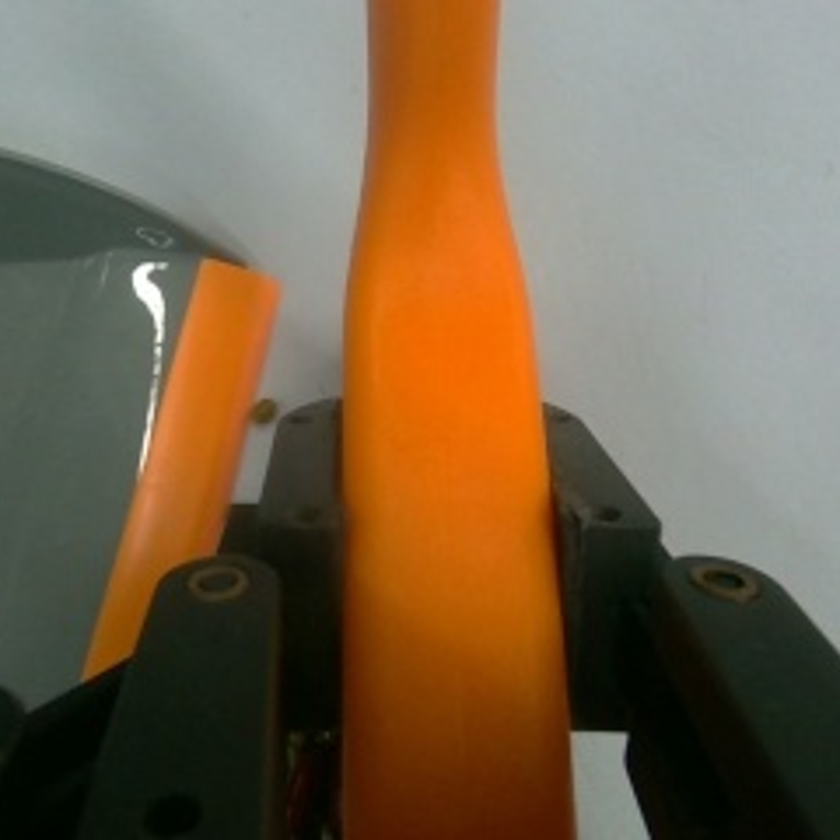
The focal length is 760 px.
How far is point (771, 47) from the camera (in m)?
0.181
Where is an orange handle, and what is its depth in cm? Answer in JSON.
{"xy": [453, 659], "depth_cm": 7.5}
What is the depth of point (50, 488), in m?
0.149
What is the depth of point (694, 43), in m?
0.181
